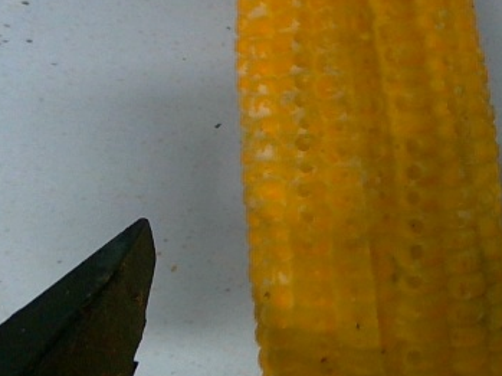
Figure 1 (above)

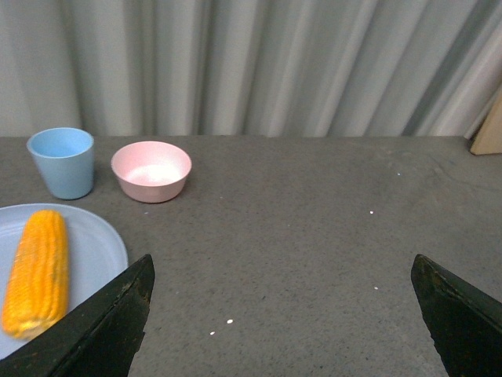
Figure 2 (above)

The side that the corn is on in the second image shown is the left.
